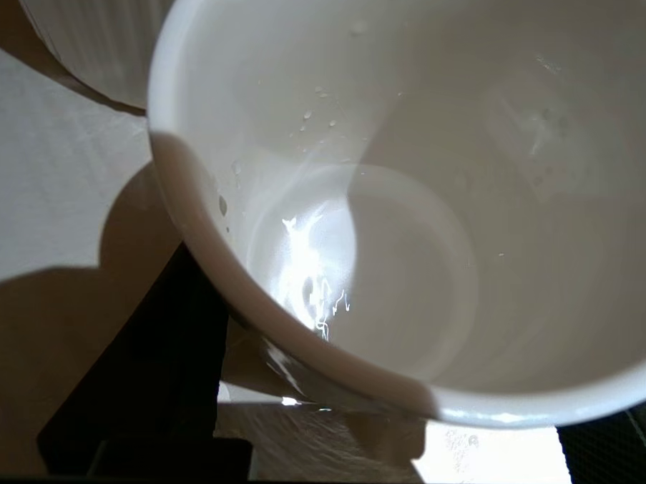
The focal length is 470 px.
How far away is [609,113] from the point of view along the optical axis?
0.315 ft

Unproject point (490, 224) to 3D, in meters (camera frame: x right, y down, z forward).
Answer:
(0.050, -0.005, 0.138)

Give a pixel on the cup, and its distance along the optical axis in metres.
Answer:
(452, 198), 0.147 metres

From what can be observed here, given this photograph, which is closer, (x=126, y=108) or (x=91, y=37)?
(x=91, y=37)

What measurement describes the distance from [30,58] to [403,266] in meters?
0.153

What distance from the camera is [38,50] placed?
17.3cm

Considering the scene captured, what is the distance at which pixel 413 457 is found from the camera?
0.155 meters

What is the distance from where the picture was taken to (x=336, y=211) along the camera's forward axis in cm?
15.4

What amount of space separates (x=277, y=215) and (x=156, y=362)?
75 millimetres

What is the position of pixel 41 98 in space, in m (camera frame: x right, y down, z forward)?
(-0.099, -0.051, 0.168)

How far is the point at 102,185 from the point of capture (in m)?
0.162

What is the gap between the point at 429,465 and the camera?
0.155m

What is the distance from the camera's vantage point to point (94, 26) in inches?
5.06

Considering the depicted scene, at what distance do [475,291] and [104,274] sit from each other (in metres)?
0.118

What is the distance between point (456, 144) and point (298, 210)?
5.3 cm

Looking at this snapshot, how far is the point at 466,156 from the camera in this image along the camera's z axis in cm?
13.6
